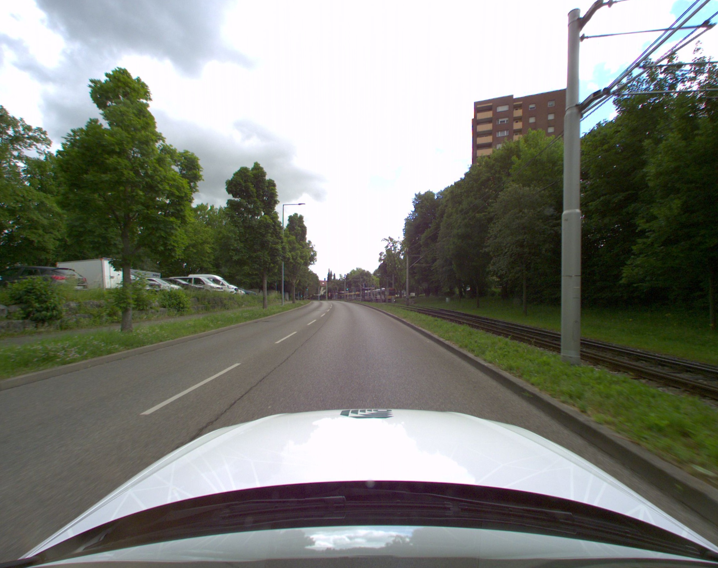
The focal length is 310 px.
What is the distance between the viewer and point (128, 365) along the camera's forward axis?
22.9ft

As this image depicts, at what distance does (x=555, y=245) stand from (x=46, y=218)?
4139 cm

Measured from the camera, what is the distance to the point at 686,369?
701 centimetres

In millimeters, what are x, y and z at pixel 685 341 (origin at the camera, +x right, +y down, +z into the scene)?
(10830, 1882, 10287)

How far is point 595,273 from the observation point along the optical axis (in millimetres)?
21389

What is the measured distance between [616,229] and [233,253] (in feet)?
84.7

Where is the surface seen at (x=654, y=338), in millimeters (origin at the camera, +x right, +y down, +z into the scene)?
(10912, 1986, 11460)

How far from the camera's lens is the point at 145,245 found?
984 centimetres

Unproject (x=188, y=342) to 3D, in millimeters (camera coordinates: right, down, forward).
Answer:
(-5588, 1903, 10308)

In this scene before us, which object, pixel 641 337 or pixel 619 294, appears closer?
pixel 641 337

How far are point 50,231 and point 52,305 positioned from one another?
20948 mm

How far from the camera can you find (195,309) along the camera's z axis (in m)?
20.9

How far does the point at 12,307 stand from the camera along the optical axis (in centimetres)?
1034

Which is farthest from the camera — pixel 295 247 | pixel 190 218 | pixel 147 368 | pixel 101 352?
pixel 295 247

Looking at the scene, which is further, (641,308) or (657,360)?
(641,308)

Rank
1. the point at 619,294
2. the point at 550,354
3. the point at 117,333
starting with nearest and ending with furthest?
the point at 550,354 → the point at 117,333 → the point at 619,294

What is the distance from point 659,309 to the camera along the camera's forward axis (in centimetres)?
1769

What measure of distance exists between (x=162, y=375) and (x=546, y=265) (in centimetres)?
2842

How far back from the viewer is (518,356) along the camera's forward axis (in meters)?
6.16

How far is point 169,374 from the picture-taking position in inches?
241

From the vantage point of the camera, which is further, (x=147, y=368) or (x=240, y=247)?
(x=240, y=247)

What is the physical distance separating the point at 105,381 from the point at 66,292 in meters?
10.2

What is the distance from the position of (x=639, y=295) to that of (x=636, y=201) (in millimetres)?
5702
